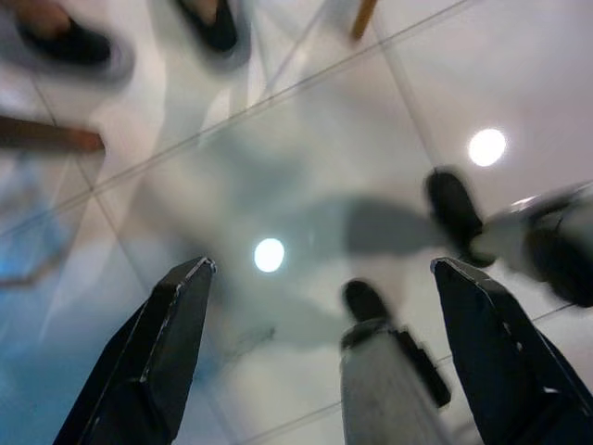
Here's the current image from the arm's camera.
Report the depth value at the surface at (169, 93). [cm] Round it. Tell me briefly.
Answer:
About 64 centimeters from the camera.
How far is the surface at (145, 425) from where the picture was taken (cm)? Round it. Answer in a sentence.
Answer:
The depth is 7 centimeters.
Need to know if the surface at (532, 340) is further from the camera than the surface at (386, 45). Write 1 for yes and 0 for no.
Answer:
0
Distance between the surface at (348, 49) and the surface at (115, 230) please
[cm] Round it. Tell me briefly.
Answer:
Best guess: 52 centimeters.
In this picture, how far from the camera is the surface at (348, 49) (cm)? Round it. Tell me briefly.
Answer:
Roughly 63 centimeters from the viewpoint.
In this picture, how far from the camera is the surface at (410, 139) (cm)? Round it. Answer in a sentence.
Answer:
That's 66 centimeters.
